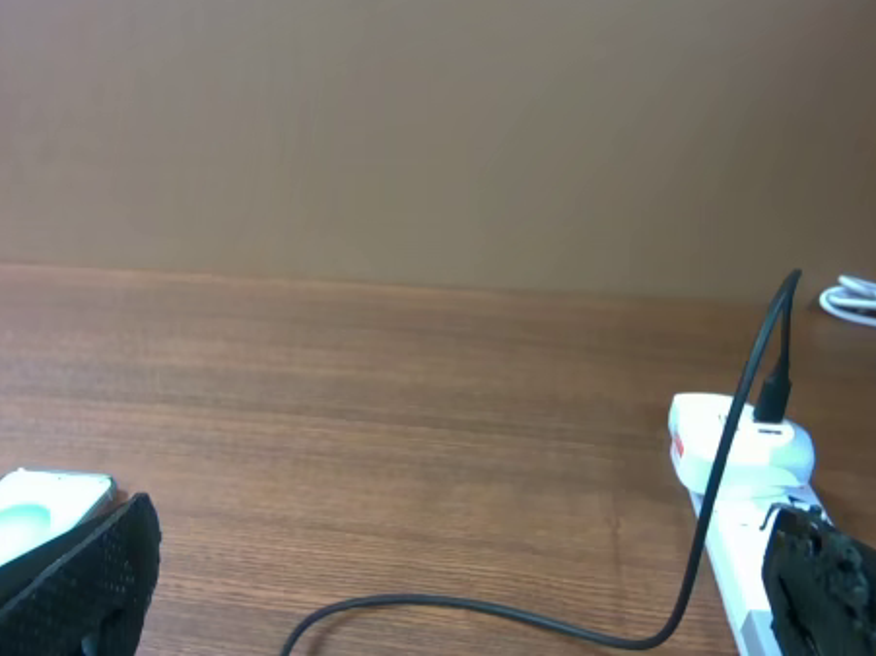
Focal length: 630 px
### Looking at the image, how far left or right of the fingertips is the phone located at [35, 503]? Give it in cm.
23.6 centimeters left

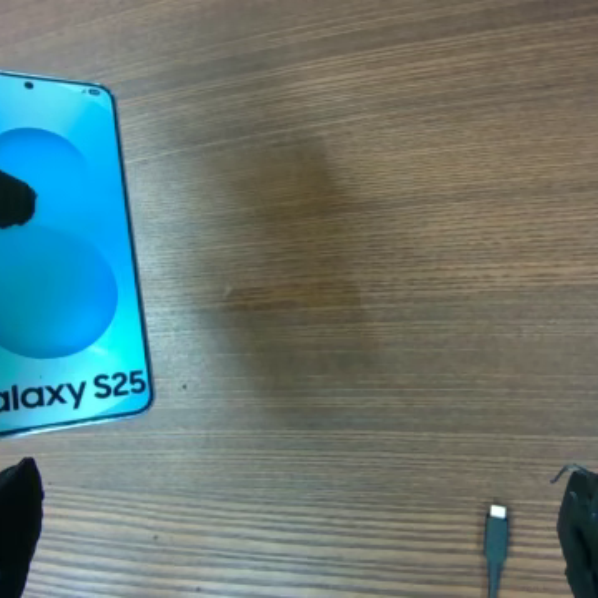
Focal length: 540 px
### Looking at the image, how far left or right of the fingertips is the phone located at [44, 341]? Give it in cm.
9.4 centimeters left

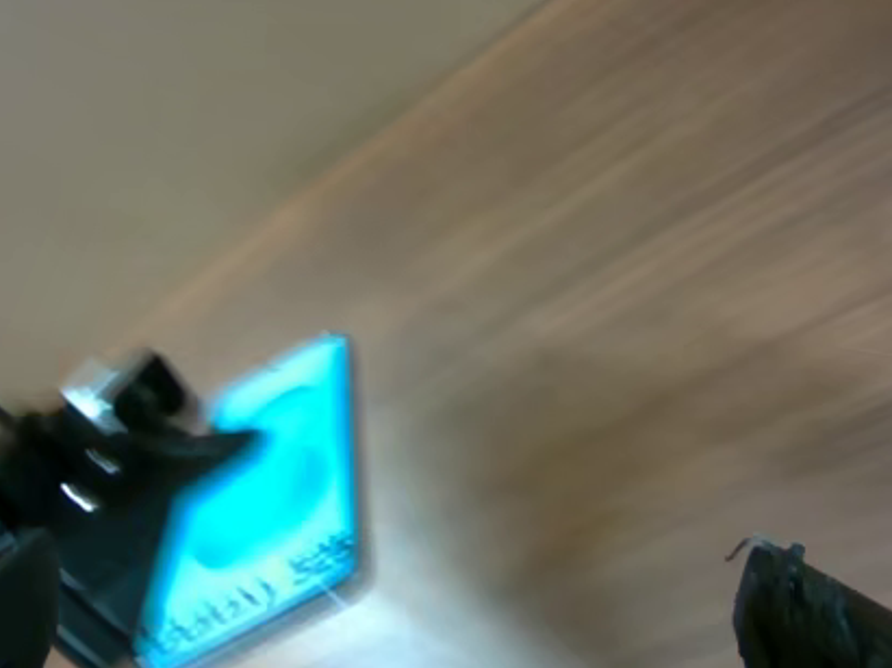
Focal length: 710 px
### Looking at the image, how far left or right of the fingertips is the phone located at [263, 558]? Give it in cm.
3.8 centimeters left

